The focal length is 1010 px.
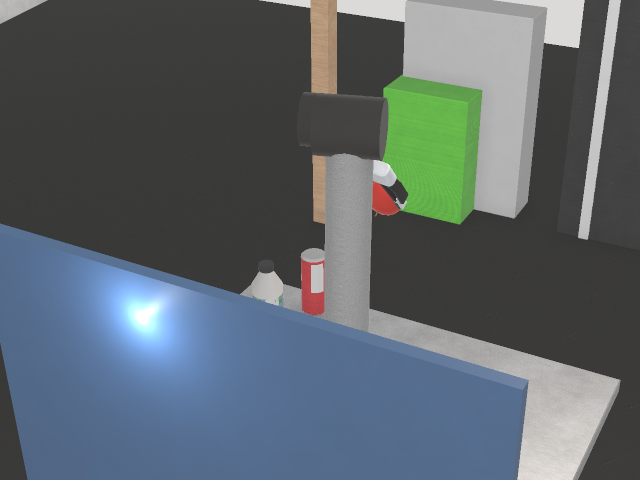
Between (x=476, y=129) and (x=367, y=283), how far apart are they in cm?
272.3

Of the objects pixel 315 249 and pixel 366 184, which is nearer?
pixel 366 184

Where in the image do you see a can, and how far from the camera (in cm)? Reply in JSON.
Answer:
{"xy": [313, 281], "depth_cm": 203.2}

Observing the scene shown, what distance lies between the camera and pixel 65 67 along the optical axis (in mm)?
5894

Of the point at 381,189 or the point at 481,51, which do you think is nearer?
the point at 381,189

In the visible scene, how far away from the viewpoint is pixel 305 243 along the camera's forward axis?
4.062 m

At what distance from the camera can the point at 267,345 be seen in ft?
4.146

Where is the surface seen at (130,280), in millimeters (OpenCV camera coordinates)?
(-249, 53, 1334)

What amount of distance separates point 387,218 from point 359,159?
2877 mm

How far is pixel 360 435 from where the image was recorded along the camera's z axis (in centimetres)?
125.4

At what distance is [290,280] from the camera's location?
12.525 ft

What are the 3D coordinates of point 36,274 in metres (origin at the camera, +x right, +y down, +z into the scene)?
(-0.398, 0.048, 1.425)

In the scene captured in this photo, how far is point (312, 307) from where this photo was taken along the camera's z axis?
2.063 m

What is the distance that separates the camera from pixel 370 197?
4.634 feet

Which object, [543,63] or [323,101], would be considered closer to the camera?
[323,101]

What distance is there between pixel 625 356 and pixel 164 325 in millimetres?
2391

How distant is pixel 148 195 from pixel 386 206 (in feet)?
9.097

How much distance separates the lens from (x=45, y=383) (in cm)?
153.1
